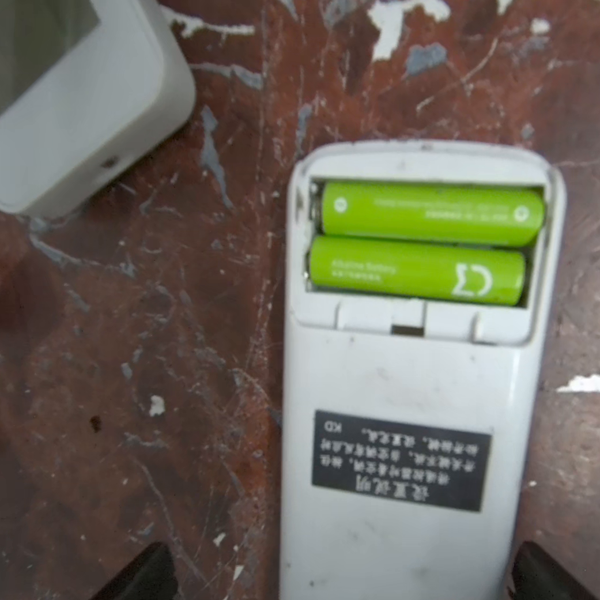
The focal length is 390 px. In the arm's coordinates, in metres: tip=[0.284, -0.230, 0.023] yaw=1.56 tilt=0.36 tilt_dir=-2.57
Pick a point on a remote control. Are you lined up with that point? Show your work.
Remote control: at (411, 384)
Where the gripper would land: (341, 569)
Error right in the image ≈ 0.016 m
Error up in the image ≈ 0.045 m
Image right, in the arm's axes = (cos(yaw), sin(yaw)) = (cos(1.56), sin(1.56)) = (0.011, 1.000)
Image up, in the arm's axes = (-sin(yaw), cos(yaw)) = (-1.000, 0.011)
Move = error right × image right + error up × image up = 0.016 × (0.011, 1.000) + 0.045 × (-1.000, 0.011) = (-0.045, 0.016) m
Goal = tip + move = (0.284, -0.230) + (-0.045, 0.016) = (0.239, -0.214) m
Distance to move = √((-0.045)² + 0.016²) = 0.048 m
Lined up (within 0.02 m)? 0.048 ≥ 0.02, so no
